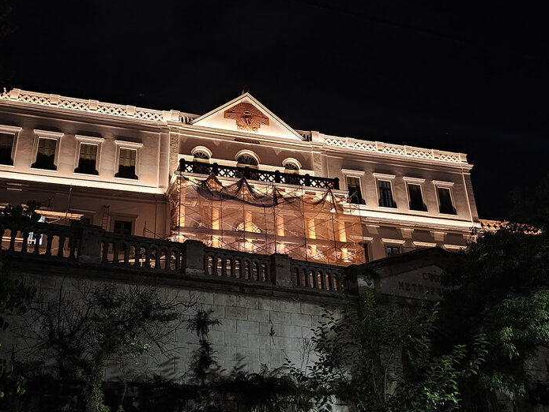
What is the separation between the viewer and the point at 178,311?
12936 mm

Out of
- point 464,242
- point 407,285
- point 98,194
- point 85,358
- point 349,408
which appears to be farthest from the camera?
point 464,242

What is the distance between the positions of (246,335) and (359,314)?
2.75 metres

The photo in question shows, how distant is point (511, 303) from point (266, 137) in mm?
21984

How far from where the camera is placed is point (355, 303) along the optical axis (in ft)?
48.4

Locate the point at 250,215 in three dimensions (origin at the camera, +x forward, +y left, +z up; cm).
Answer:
(2803, 126, -50)

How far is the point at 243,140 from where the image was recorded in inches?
1294

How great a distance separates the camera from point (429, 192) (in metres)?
35.7

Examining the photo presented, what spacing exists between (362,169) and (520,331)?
22.5 metres

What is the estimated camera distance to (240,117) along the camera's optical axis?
1321 inches

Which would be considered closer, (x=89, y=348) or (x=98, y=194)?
(x=89, y=348)

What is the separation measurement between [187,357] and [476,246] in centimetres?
864

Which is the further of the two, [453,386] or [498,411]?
[498,411]

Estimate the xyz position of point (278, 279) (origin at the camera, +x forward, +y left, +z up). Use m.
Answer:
(14.49, -0.10, -1.93)

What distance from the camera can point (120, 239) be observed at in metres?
13.3

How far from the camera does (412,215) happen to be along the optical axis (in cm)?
3438

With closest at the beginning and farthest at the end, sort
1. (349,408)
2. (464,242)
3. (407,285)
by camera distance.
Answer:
1. (349,408)
2. (407,285)
3. (464,242)

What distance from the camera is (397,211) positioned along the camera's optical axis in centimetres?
3435

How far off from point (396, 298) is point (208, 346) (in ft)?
16.1

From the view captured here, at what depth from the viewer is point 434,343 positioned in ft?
54.8

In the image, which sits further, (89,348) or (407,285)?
(407,285)

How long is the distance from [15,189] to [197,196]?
9.20 meters

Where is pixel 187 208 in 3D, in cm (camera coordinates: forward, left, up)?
(2672, 425, -13)
